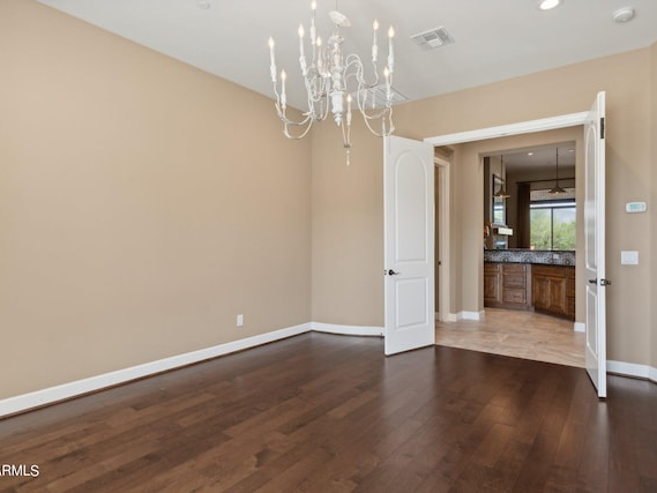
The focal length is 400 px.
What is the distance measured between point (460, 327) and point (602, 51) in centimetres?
373

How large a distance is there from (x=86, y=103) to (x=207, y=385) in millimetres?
2551

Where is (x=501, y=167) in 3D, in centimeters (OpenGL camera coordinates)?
(376, 170, -864)

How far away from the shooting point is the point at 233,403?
10.0 ft

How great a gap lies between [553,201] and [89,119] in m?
10.9

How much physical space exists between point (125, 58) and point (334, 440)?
3529mm

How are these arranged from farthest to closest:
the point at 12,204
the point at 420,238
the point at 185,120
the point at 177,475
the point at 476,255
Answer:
the point at 476,255 > the point at 420,238 > the point at 185,120 > the point at 12,204 > the point at 177,475

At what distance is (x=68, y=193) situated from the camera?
3.12m

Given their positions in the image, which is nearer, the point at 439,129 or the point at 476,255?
the point at 439,129

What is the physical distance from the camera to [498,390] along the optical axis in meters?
3.30

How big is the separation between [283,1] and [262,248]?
8.78 feet

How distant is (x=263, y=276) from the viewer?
484 cm

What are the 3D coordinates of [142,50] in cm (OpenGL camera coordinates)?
(-169, 178, -359)

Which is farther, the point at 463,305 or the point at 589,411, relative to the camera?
the point at 463,305

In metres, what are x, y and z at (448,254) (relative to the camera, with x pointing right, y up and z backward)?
(1.88, -0.13, -6.22)

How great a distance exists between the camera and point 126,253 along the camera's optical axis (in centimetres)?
348

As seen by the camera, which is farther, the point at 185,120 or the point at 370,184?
the point at 370,184

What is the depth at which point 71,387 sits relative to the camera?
313 cm

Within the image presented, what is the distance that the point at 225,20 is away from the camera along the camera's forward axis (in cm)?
319

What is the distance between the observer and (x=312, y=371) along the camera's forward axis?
3.82m

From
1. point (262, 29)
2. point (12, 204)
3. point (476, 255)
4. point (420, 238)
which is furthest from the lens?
point (476, 255)

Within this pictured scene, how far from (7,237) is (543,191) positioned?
37.2ft

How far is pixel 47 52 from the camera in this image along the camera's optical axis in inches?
118
